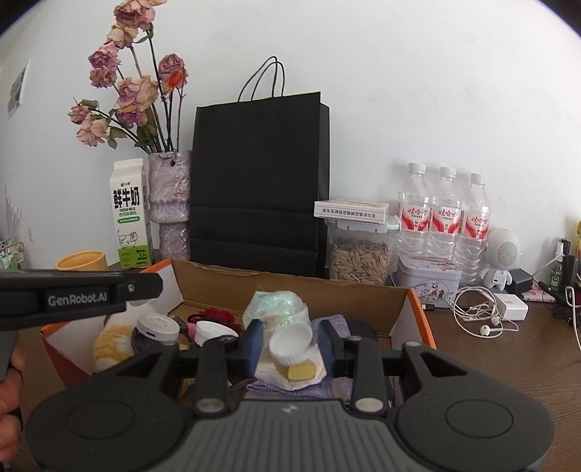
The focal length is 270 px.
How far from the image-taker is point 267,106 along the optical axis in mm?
407

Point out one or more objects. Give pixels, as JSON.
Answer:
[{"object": "box", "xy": [290, 286]}]

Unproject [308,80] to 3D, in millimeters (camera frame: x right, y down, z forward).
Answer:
(35, -370, 460)

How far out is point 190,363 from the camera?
86mm

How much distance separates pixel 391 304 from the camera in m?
0.302

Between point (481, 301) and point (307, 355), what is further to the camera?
point (481, 301)

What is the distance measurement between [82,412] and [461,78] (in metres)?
0.652

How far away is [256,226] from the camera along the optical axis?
1.533ft

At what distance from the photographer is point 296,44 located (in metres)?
0.437

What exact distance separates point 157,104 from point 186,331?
52.3 cm

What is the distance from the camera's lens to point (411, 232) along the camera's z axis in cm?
45.1

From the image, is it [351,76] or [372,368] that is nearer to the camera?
[372,368]

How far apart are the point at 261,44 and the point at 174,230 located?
461 millimetres

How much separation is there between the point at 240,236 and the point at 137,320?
0.294m

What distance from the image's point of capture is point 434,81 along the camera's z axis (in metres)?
0.390

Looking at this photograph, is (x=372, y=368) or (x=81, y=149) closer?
(x=372, y=368)

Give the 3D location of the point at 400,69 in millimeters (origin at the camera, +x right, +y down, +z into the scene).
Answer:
(217, -383, 402)

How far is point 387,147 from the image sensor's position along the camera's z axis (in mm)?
464
